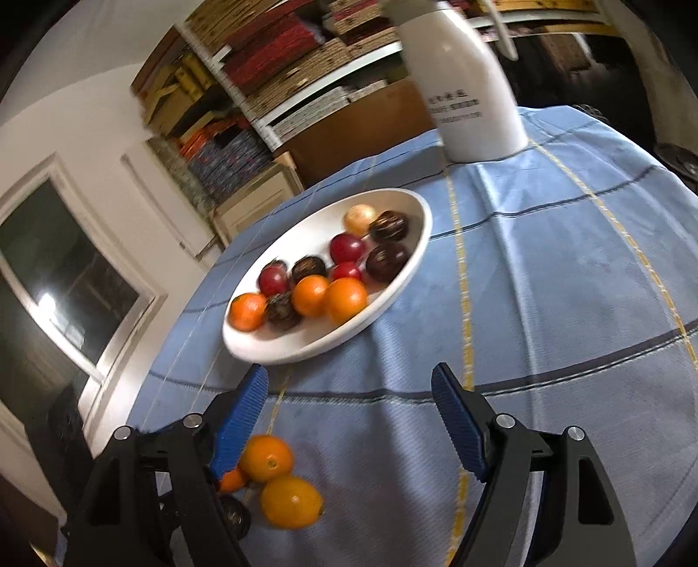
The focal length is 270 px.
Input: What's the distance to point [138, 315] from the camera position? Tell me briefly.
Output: 111 cm from the camera.
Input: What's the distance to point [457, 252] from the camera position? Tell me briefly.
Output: 22 cm from the camera.
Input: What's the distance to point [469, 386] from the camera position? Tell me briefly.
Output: 14 cm from the camera.
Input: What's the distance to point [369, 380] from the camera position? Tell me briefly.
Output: 18 cm from the camera.
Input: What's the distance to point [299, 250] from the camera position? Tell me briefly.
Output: 37 cm from the camera.
